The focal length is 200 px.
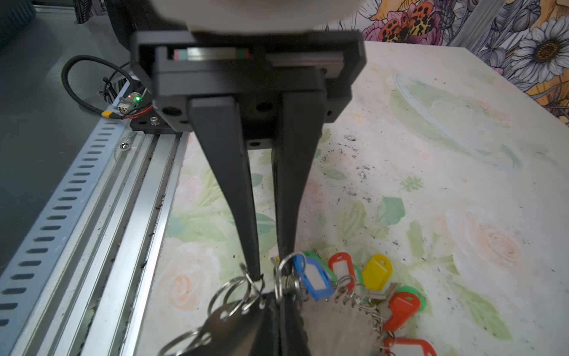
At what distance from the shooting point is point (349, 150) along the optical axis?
299mm

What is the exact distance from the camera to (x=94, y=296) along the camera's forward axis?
0.590 feet

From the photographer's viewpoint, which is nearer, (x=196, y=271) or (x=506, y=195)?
(x=196, y=271)

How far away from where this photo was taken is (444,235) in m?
0.235

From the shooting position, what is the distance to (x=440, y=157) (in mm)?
310

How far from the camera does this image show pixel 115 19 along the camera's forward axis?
0.221 m

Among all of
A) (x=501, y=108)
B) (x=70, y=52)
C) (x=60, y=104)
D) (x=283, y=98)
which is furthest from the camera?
(x=501, y=108)

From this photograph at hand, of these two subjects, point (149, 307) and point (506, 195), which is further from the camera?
point (506, 195)

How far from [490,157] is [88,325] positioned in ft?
1.785

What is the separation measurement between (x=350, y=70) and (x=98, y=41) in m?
0.565

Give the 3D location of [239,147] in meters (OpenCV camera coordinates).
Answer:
(-0.017, -0.016, 0.084)

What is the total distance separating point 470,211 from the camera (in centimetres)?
25.7

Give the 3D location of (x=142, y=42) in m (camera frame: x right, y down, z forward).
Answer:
(-0.055, -0.055, 0.080)

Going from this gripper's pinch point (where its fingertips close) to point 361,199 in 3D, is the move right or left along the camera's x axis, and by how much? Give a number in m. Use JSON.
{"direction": "right", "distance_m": 0.105}

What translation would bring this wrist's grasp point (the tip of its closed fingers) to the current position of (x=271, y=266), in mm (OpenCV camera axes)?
(-6, 23, 105)

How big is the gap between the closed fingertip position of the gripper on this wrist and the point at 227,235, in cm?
13.1

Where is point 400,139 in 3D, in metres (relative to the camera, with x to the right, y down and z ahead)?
(0.198, -0.074, 0.324)

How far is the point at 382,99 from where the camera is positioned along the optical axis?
1.266 feet

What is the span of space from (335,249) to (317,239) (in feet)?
0.069

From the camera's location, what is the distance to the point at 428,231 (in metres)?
0.236

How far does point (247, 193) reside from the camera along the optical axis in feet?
0.296

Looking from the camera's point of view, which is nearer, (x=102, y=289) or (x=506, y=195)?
(x=102, y=289)

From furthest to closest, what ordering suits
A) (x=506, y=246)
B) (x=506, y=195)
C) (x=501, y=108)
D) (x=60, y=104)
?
(x=501, y=108), (x=60, y=104), (x=506, y=195), (x=506, y=246)

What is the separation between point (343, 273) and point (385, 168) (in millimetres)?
173

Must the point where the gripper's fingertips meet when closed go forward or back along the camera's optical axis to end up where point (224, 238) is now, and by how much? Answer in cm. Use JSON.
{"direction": "forward", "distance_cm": 11.6}

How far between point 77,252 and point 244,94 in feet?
0.763

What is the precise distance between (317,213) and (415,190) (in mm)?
144
